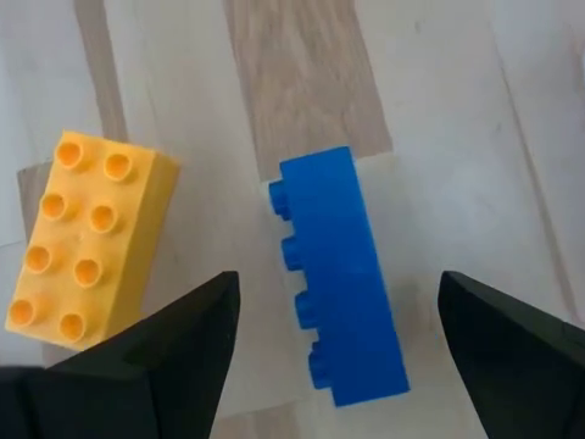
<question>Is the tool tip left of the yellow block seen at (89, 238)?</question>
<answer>Nope</answer>
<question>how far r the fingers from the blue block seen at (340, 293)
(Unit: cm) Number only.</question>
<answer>0.8</answer>
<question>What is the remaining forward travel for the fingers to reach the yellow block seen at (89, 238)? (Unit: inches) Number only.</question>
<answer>0.5</answer>
